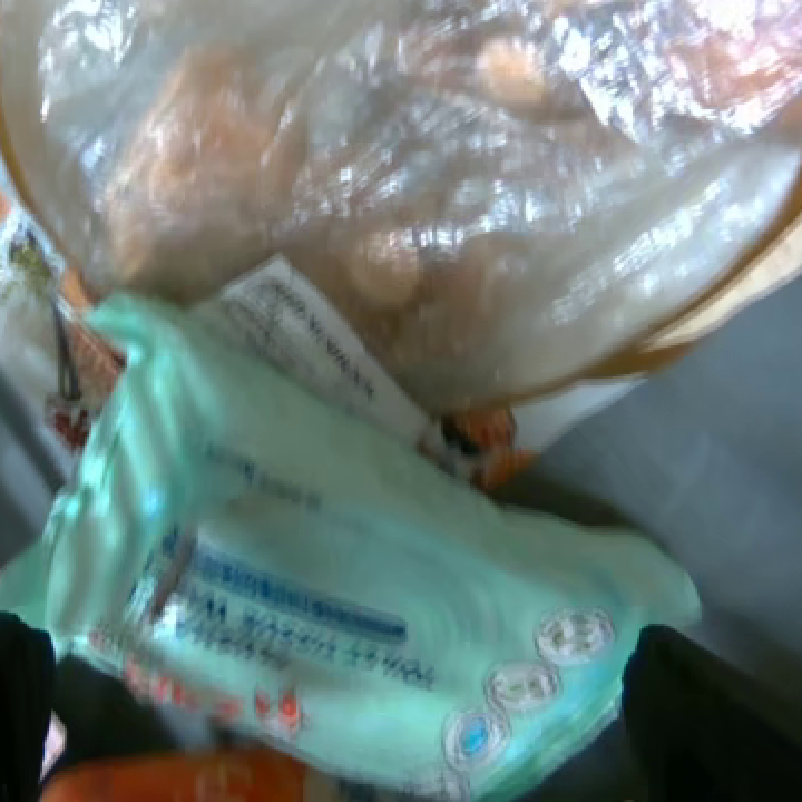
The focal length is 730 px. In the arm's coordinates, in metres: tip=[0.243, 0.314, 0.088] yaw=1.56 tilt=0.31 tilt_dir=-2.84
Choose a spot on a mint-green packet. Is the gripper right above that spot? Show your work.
Mint-green packet: pixel (328, 589)
Where the gripper would land: (333, 610)
Gap right in the image ≈ -0.001 m
Gap up in the image ≈ 0.003 m
Image right, in the arm's axes = (cos(yaw), sin(yaw)) = (cos(1.56), sin(1.56)) = (0.011, 1.000)
Image up, in the arm's axes = (-sin(yaw), cos(yaw)) = (-1.000, 0.011)
Move = gap right × image right + gap up × image up = -0.001 × (0.011, 1.000) + 0.003 × (-1.000, 0.011) = (-0.003, -0.001) m
Target = tip + move = (0.243, 0.314) + (-0.003, -0.001) = (0.240, 0.313) m
Distance to move = √((-0.003)² + (-0.001)²) = 0.003 m
Lined up (within 0.02 m)? 0.003 < 0.02, so yes
